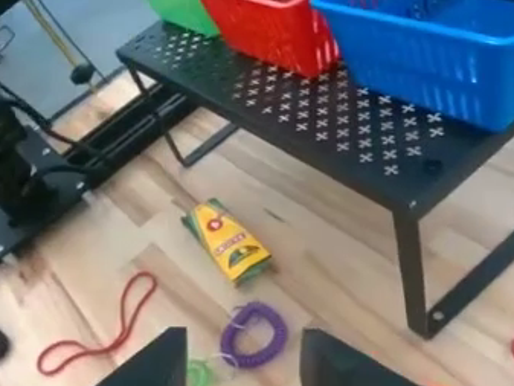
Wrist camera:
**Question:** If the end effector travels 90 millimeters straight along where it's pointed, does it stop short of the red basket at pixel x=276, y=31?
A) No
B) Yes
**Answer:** B)

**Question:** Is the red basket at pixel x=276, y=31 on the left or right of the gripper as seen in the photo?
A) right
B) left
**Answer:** A)

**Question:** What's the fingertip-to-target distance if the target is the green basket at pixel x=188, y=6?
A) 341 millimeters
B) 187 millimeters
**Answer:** A)

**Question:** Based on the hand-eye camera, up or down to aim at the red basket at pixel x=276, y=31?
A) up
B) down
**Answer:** A)

